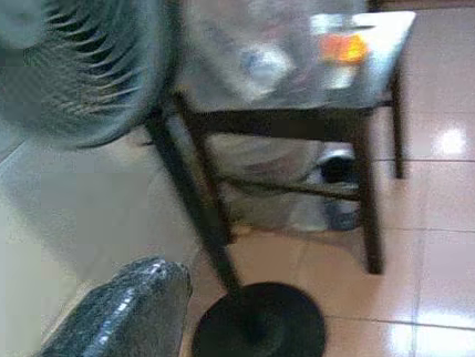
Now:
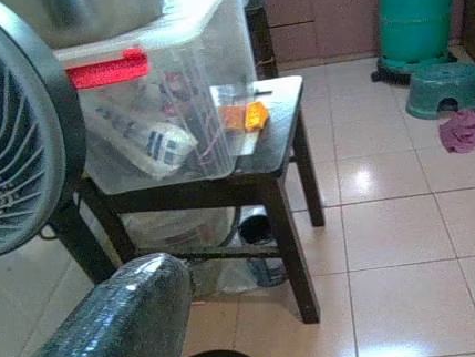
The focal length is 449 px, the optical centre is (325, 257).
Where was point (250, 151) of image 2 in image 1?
[345, 85]
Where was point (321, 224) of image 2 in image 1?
[403, 177]
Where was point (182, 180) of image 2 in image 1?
[272, 105]
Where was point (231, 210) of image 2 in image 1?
[314, 146]
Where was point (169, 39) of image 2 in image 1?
out of view
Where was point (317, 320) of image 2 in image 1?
[381, 272]
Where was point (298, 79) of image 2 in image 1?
[410, 14]
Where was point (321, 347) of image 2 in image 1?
[381, 299]
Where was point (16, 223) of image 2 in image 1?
[114, 115]
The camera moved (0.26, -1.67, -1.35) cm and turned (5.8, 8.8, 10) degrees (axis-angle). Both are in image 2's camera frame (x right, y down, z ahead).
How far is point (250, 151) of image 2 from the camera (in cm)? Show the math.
Same point in image 1: (345, 85)
Lens distortion: small
Corrected for the turn = (345, 85) rotated by (-5.8, -8.8, -10) degrees = (251, 139)
Disparity in y = 139 − 151 = -12 px
Pixels from centre = 139 − 257 = -118 px
Depth = (focal length × move down − pixels from centre × move ahead) ÷ disparity = (449 × (-1.67) − (-118) × (-1.35)) ÷ (-12) = (-749.83 − 159.3) ÷ (-12) = -909.13 ÷ (-12) = 75.8 cm
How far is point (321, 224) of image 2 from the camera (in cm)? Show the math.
Same point in image 1: (403, 177)
Lens distortion: small
Corrected for the turn = (403, 177) rotated by (-5.8, -8.8, -10) degrees = (322, 218)
Disparity in y = 218 − 224 = -6 px, too small to triangulate
Estimated depth ≈ 118.8 cm
